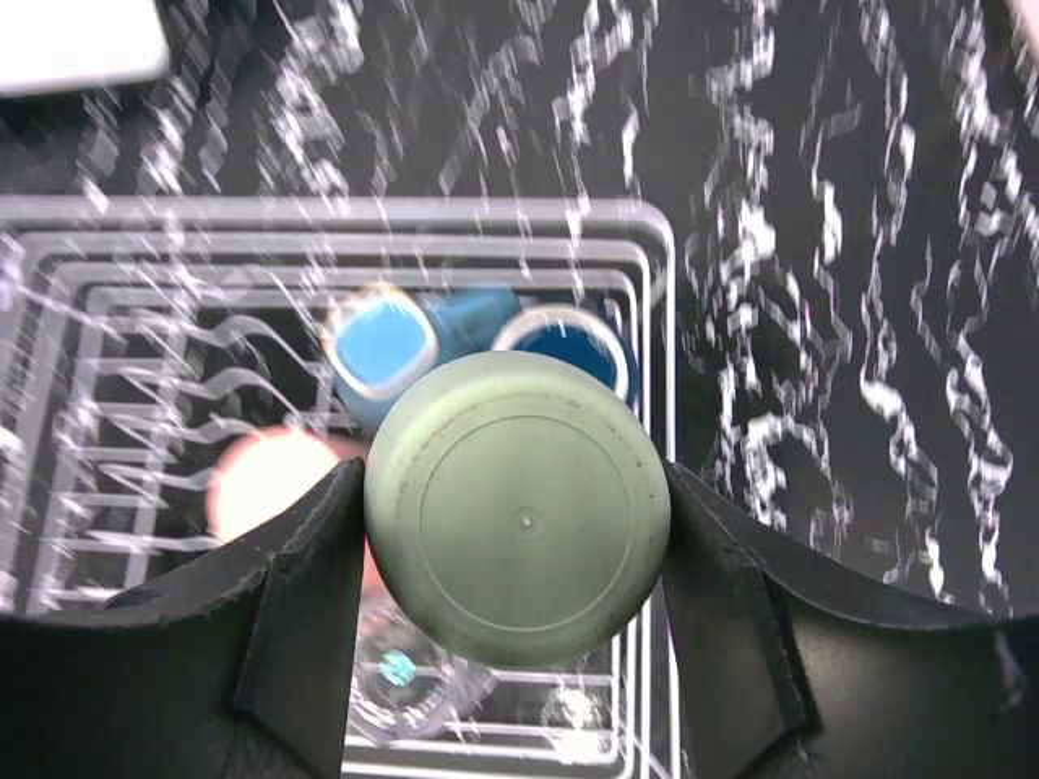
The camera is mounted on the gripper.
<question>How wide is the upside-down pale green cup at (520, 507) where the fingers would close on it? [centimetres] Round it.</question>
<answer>6</answer>
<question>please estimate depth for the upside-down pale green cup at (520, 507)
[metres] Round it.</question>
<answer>0.11</answer>
